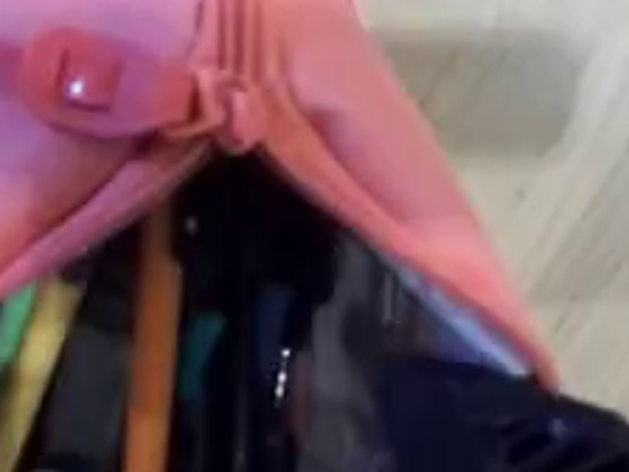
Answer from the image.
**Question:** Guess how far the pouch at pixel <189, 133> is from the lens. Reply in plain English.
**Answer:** Maybe 200 millimeters.

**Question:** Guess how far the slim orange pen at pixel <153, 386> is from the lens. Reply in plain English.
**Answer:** Maybe 237 millimeters.

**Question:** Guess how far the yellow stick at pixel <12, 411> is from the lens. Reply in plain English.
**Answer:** Maybe 238 millimeters.

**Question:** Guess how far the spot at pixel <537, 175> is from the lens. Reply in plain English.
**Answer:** Maybe 279 millimeters.

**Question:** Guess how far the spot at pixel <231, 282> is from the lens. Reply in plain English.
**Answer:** Maybe 242 millimeters.

